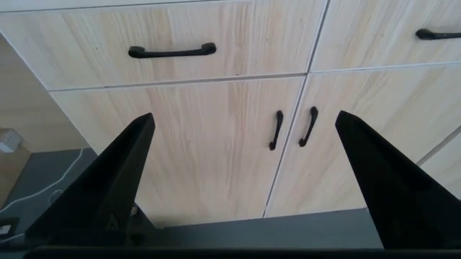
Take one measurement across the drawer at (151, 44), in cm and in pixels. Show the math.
Actual span ≈ 44.8 cm
Endpoints: (18, 52), (315, 35)
Span in pixels = √((315 − 18)² + (52 − 35)²) = 297 px
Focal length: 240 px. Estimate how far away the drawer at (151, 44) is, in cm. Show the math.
Distance = focal length × actual span ÷ span in pixels = 240 × 44.8 ÷ 297 = 36.2 cm
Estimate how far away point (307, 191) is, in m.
0.915
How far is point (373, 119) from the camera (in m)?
0.612
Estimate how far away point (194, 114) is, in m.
0.508
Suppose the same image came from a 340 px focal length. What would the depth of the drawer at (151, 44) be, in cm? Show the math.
Distance = focal length × actual span ÷ span in pixels = 340 × 44.8 ÷ 297 = 51.3 cm
